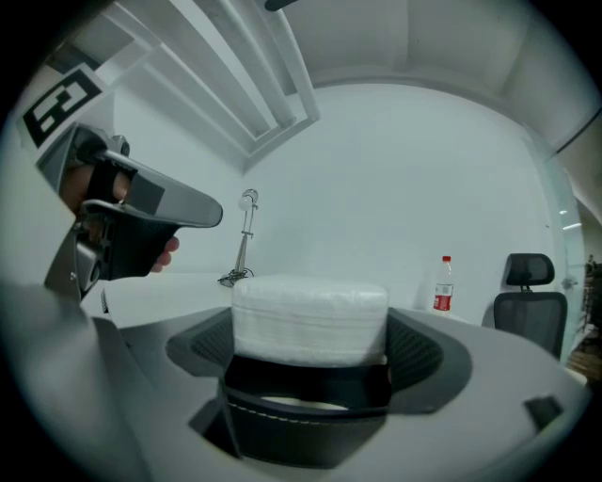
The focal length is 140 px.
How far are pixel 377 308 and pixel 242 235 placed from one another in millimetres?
1041

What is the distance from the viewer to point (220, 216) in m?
0.119

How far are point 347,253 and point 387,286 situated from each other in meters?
0.224

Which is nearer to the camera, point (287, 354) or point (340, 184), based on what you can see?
point (287, 354)

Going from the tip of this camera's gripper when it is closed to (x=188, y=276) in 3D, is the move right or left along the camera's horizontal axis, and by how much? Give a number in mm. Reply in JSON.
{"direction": "left", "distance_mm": 519}

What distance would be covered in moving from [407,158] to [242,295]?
91.1 centimetres

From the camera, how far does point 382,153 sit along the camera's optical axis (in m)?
0.644

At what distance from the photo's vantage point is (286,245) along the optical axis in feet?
2.386

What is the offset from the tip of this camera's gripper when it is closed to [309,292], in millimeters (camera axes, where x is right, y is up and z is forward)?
(10, 27, -40)

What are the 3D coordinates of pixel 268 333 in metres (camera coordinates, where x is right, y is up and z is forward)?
(-0.018, -0.050, 0.065)

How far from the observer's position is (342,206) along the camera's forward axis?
666 millimetres

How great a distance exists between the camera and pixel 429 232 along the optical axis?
0.511 meters

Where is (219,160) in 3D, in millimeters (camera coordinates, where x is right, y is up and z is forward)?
(-530, 499, 756)

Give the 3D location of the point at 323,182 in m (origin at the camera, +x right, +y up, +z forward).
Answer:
(0.106, 0.306, 0.726)

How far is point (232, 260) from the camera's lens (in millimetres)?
915

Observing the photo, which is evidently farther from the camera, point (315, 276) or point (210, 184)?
point (210, 184)

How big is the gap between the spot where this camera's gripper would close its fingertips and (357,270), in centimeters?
54.9

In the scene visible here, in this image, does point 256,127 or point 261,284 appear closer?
point 261,284

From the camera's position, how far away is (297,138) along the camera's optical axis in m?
0.855

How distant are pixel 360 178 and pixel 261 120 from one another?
91.1cm

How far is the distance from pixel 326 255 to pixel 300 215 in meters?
0.251

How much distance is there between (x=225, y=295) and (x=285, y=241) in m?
0.391

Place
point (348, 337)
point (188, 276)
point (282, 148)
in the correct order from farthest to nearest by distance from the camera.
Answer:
point (282, 148), point (188, 276), point (348, 337)

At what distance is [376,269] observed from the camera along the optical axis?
0.565m

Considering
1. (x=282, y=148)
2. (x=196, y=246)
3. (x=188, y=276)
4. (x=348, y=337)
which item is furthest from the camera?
(x=282, y=148)

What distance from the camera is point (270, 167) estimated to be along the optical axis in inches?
34.49

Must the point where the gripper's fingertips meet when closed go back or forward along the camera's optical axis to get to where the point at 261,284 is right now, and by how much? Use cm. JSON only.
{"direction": "back", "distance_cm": 3.6}
